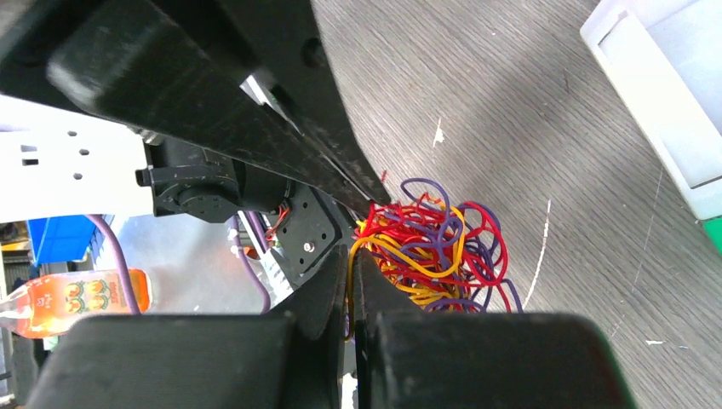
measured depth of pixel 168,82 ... 2.9in.
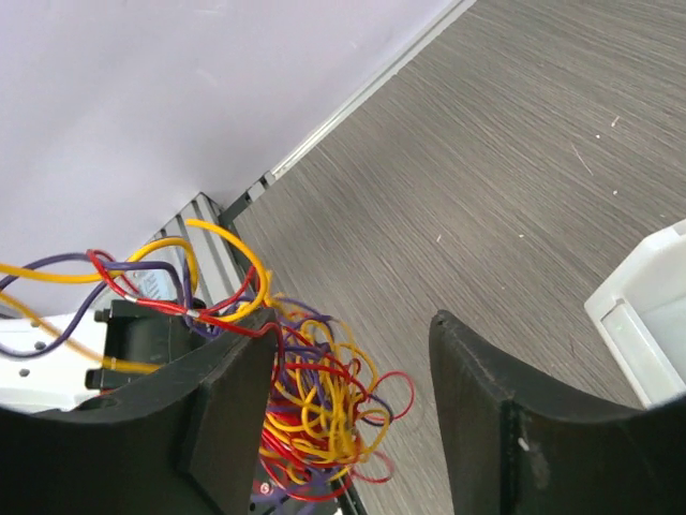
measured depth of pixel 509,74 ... 17.4in.
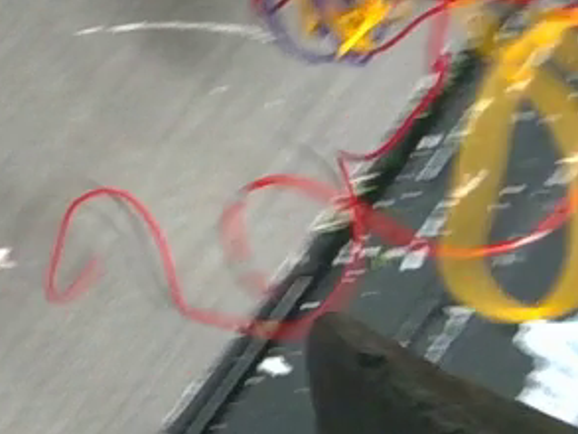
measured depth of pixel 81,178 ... 13.2in.
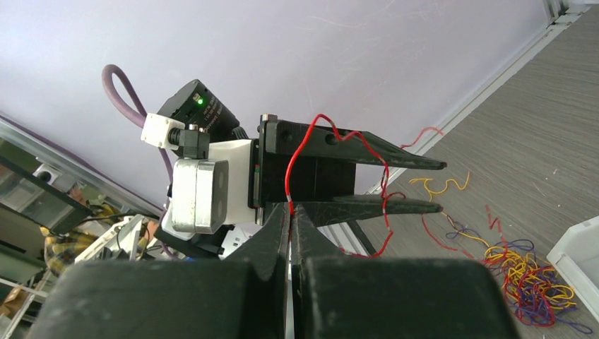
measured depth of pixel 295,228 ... 4.3in.
